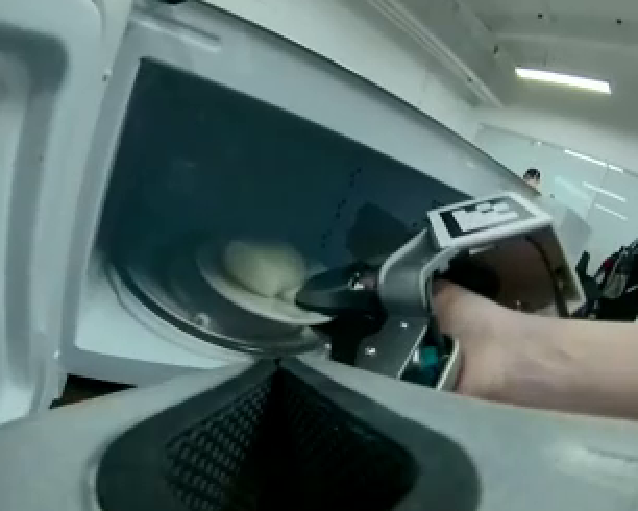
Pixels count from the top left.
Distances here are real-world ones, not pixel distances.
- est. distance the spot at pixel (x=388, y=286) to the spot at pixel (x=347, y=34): 407.5 cm
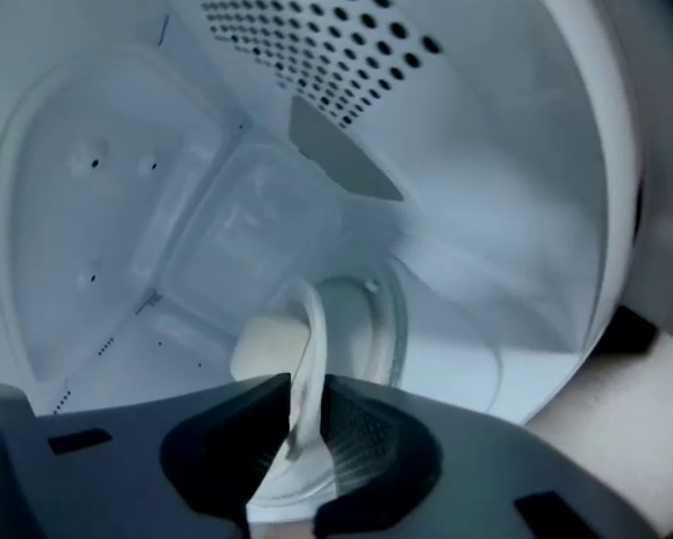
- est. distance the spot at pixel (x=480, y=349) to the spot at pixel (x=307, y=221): 24.0 cm
